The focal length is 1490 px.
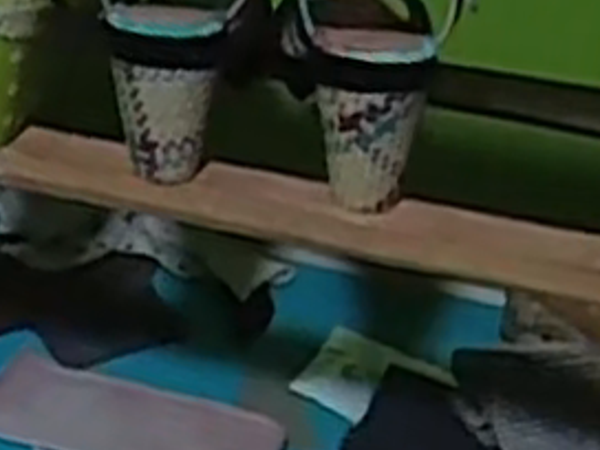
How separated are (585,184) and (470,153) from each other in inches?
3.31

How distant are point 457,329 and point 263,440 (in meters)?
0.175

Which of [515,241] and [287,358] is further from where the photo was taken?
[287,358]

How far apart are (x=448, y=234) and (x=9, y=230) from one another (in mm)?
456

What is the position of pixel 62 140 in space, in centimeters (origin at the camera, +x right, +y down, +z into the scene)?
(-11.8, -4.2, 73.8)

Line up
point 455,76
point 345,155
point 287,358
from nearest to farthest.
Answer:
point 345,155 → point 455,76 → point 287,358

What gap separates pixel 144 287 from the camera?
3.419 feet

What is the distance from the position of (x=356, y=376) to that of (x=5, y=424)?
0.228 meters

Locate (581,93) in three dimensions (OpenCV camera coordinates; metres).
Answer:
(0.156, -0.074, 0.845)

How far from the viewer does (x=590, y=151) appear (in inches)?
34.99

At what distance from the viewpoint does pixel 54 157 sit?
73.2 centimetres

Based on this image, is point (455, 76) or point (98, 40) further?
point (455, 76)

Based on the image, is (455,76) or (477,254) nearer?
(477,254)

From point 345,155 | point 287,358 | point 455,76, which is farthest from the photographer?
point 287,358

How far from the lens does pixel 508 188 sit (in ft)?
3.234

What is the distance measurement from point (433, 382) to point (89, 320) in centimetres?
23.1

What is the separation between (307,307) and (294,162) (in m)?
0.251

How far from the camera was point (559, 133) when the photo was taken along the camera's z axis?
866 mm

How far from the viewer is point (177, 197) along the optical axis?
0.728m

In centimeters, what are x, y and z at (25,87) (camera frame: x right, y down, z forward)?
(-13.8, -6.9, 73.6)

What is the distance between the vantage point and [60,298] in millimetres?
1011

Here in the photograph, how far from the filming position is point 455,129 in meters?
0.868

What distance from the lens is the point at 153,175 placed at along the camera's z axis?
718 millimetres
